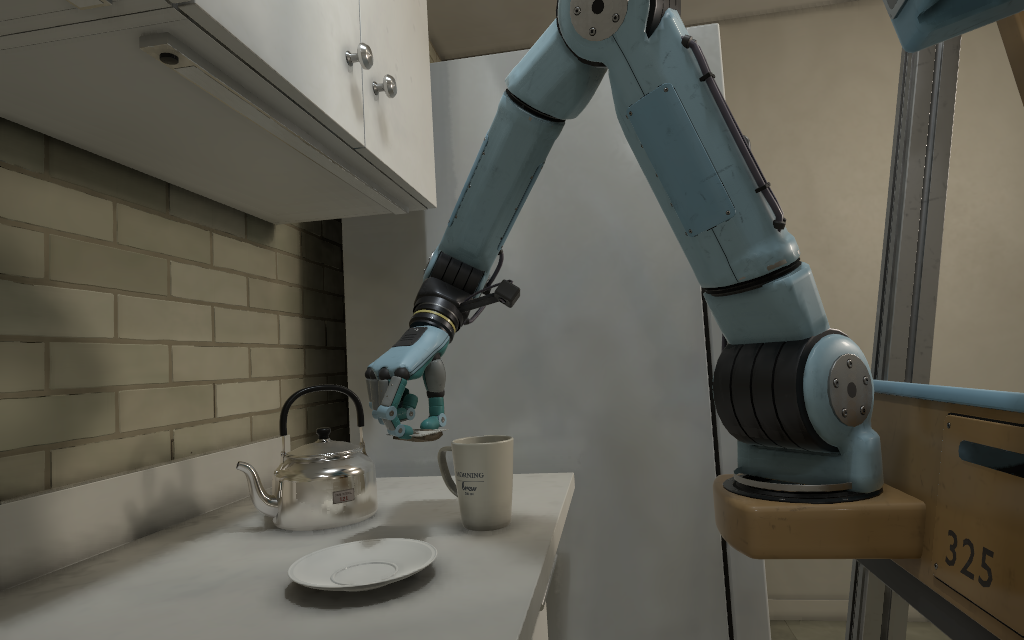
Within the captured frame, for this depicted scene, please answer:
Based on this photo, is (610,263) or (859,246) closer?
(610,263)

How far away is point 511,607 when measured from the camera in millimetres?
529

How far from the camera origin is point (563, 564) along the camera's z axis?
1.222 meters

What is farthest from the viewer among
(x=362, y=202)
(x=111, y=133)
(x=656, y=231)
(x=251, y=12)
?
(x=656, y=231)

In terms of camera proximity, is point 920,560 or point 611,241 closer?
point 920,560

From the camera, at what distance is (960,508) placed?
47.5 centimetres

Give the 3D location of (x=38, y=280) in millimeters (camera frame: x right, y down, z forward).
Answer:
(-582, -49, 738)

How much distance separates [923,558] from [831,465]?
0.102 meters

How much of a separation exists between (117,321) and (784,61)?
262.9 centimetres

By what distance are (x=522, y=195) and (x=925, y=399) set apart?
0.463 metres

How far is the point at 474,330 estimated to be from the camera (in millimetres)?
1282

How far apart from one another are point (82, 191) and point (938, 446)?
1.032 metres

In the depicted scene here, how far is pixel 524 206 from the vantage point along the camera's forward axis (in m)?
1.280

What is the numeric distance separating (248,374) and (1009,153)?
2.852 meters

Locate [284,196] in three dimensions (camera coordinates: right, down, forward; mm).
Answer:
(-408, -222, 1076)

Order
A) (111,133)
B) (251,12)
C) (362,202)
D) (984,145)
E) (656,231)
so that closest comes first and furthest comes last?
(251,12) → (111,133) → (362,202) → (656,231) → (984,145)

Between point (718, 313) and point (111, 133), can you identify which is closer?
point (718, 313)

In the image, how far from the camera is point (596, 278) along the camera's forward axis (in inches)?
49.03

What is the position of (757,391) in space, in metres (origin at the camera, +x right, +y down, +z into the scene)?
(0.242, 0.071, 0.592)

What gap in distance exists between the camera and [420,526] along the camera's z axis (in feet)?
2.677

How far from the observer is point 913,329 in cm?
73.2

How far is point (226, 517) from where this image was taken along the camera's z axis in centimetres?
93.4

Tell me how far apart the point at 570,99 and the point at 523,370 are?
0.711 m
